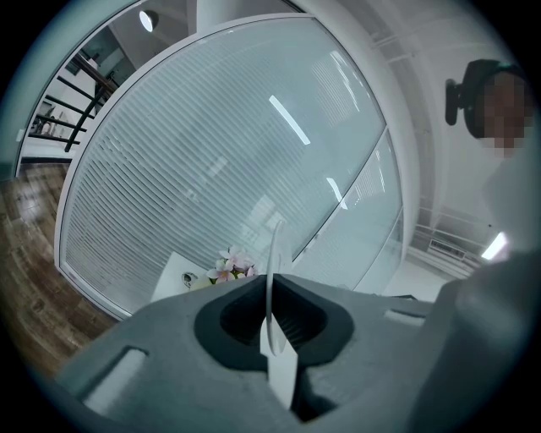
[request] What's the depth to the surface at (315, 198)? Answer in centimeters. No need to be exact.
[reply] Maybe 62 cm.
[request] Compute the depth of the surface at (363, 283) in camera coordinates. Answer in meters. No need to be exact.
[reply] About 1.21 m from the camera.
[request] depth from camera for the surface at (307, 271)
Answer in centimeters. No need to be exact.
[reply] I'd estimate 72 cm.
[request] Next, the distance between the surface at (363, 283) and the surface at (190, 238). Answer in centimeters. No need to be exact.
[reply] About 176 cm.
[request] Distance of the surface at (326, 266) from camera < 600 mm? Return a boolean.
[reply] false
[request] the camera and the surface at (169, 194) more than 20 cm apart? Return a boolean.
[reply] true
